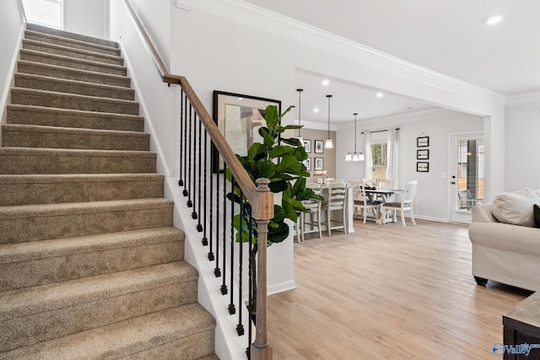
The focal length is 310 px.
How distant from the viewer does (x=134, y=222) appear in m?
2.14

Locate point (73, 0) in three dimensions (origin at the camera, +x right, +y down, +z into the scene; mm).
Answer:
(-3484, -3192, 5531)

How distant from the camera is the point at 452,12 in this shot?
120 inches

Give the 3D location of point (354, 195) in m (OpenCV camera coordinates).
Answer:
(2.06, 0.37, 7.57)

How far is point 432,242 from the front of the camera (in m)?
5.35

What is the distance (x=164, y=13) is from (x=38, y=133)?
1413mm

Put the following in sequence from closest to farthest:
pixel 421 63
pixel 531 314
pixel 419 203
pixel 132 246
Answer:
pixel 531 314, pixel 132 246, pixel 421 63, pixel 419 203

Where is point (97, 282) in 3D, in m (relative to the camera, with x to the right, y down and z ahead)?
(-0.94, 0.56, 1.70)

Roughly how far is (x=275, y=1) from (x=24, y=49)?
2.70 m

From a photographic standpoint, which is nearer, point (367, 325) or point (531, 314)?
point (531, 314)

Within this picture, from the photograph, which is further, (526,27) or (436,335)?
(526,27)

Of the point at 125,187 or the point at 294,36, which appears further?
the point at 294,36

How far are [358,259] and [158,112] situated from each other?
3.21 meters

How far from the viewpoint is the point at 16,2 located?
10.1 ft

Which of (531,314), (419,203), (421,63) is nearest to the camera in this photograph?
(531,314)

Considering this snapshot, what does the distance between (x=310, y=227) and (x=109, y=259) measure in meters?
4.66

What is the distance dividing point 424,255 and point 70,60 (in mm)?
5207

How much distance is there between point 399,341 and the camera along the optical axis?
88.9 inches

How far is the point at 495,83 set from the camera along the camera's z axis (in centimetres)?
541

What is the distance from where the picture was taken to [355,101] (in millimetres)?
6762

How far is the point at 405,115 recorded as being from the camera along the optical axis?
8242 mm

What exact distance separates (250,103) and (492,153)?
557cm

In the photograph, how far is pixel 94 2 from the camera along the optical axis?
5621 mm
